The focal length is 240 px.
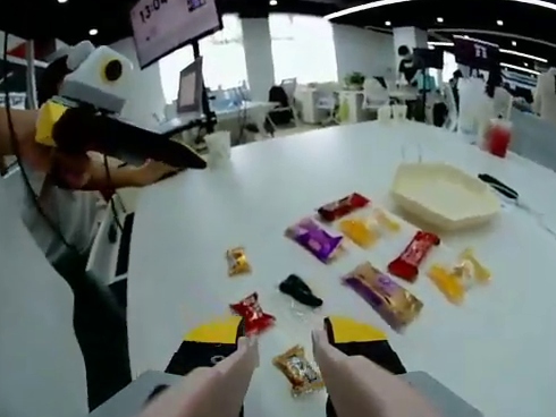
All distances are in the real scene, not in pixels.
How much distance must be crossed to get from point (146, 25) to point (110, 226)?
2.850ft

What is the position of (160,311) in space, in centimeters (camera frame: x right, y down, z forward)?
(-13.1, 11.4, 22.7)

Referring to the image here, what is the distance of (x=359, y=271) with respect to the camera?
23.4cm

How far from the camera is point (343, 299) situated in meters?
0.22

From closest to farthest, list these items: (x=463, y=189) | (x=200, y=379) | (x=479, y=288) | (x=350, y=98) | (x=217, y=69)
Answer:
(x=200, y=379) → (x=479, y=288) → (x=463, y=189) → (x=350, y=98) → (x=217, y=69)

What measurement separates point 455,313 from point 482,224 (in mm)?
198

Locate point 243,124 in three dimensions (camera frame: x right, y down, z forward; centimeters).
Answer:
(-39.2, -94.7, 256.2)

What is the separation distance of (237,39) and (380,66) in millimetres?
3866

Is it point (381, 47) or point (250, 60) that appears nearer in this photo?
point (250, 60)

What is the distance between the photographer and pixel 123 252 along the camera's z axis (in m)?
0.48

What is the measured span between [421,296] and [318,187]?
28.6cm

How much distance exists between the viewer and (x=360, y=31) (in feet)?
15.32

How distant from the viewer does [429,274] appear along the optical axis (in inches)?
8.83

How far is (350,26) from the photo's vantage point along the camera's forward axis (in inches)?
178.97

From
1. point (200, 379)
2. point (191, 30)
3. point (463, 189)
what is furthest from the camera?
point (191, 30)

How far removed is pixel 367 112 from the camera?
3.60 metres

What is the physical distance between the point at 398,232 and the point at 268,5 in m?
5.40

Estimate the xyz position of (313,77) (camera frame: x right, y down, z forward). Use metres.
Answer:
(0.802, -3.018, 4.901)

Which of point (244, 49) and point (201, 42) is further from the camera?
point (244, 49)

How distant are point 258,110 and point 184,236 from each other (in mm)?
2059

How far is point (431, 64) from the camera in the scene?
263.5 centimetres

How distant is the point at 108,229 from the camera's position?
0.50m

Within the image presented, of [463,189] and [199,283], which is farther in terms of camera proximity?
[463,189]
